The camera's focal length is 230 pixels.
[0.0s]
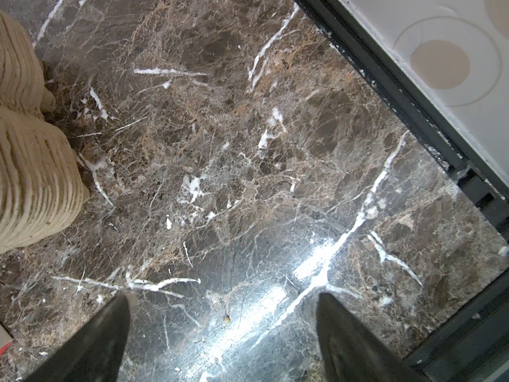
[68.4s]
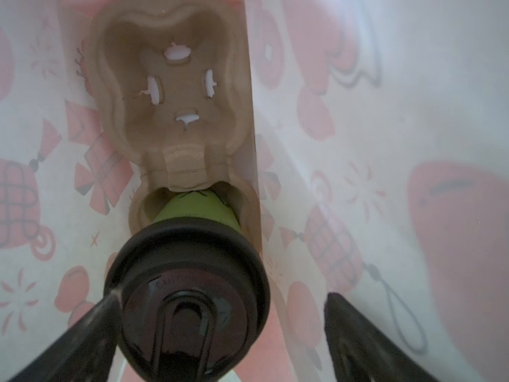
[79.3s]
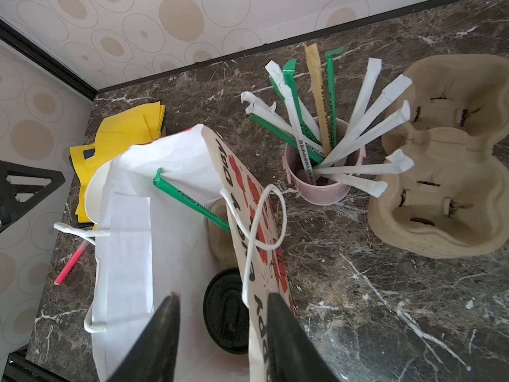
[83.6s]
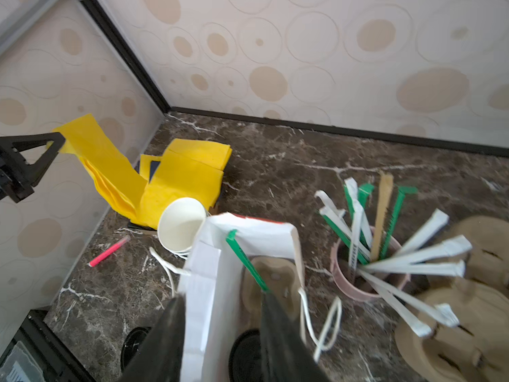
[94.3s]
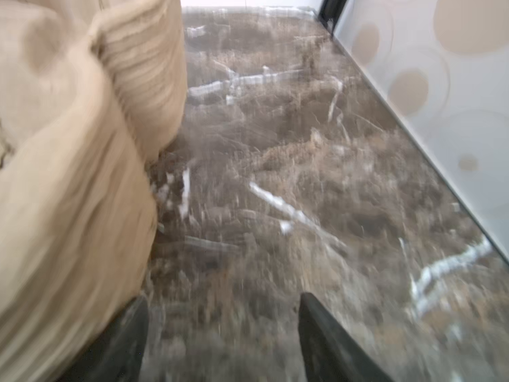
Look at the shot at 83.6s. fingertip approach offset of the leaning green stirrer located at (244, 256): 20.8 cm
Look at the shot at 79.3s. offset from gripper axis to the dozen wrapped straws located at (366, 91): Right 15.9 cm, up 5.5 cm
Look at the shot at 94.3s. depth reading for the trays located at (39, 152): 5.5 cm
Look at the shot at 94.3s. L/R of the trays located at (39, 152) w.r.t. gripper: Left
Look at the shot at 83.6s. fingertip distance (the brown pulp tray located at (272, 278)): 39.6 cm
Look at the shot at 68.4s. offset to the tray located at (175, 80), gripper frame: Left 3.8 cm, up 7.2 cm, forward 12.4 cm
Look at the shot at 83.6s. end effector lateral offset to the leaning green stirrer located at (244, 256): Right 3.4 cm
